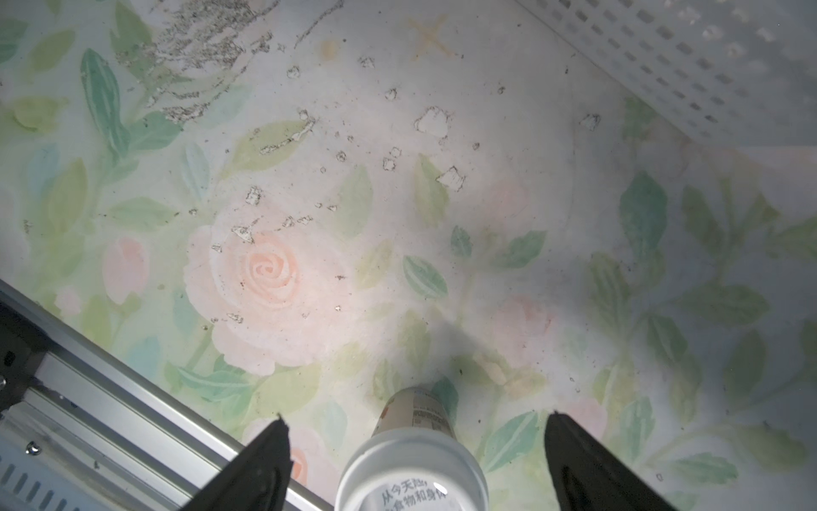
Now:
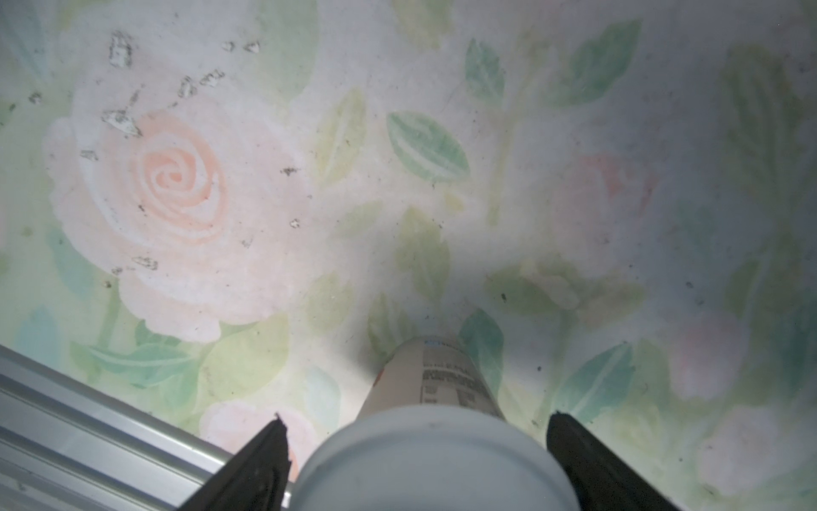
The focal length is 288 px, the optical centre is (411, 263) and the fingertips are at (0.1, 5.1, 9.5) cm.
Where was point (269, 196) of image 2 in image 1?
[325, 290]
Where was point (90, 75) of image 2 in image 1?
[231, 205]
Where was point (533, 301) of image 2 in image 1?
[478, 376]
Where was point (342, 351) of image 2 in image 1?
[353, 393]
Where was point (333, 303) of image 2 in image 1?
[353, 360]
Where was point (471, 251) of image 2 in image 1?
[443, 340]
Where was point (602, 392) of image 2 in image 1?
[518, 442]
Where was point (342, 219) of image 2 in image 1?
[368, 310]
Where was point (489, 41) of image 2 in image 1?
[465, 227]
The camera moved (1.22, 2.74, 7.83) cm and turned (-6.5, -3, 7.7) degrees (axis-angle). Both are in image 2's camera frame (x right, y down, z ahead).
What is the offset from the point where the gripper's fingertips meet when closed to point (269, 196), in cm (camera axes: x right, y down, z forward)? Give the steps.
In image 1: (325, 290)
Lens distortion: small
Corrected for the turn = (325, 290) rotated by (6.5, 3, -7.7) degrees = (344, 267)
Shift in x = 344 - 269 = 75 px
Pixels from centre = 344 - 411 = -67 px
Depth = (focal length × move right - pixels from centre × move ahead) / shift = (288 × 1.22 - (-67) × 7.83) / 75 = (351.36 - (-524.61)) / 75 = 875.97 / 75 = 11.7 cm
Right of the camera ≈ -5.8 cm
Down from the camera ≈ -2.5 cm
From the fingertips = (right, down, depth) - fingertips = (-5.8, -2.5, 11.7) - (0.1, 5.1, 9.5) = (-5.9, -7.6, 2.2) cm
If I closed now, would that point be between the fingertips? no
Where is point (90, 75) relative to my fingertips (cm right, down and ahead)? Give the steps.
In image 1: (231, 205)
Lens distortion: small
Corrected for the turn = (231, 205) rotated by (6.5, 3, -7.7) degrees = (239, 196)
Shift in x = 239 - 90 = 149 px
Pixels from centre = 239 - 411 = -172 px
Depth = (focal length × move right - pixels from centre × move ahead) / shift = (288 × 1.22 - (-172) × 7.83) / 149 = (351.36 - (-1346.76)) / 149 = 1698.12 / 149 = 11.4 cm
Right of the camera ≈ -12.8 cm
Down from the camera ≈ -7.0 cm
From the fingertips = (right, down, depth) - fingertips = (-12.8, -7.0, 11.4) - (0.1, 5.1, 9.5) = (-12.9, -12.1, 1.9) cm
If I closed now, would that point be between the fingertips? no
